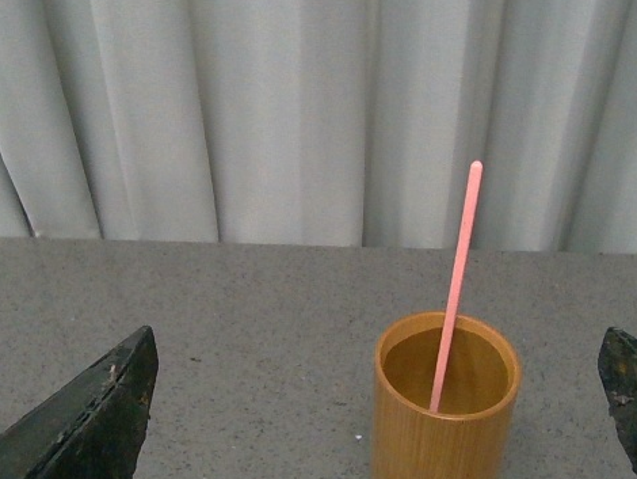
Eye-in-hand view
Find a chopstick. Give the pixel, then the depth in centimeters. (456,289), 31.1 cm
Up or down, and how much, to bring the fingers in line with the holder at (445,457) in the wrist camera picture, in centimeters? 18.2 cm down.
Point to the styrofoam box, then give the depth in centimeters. I'd need a view that shows the styrofoam box, and this one doesn't.
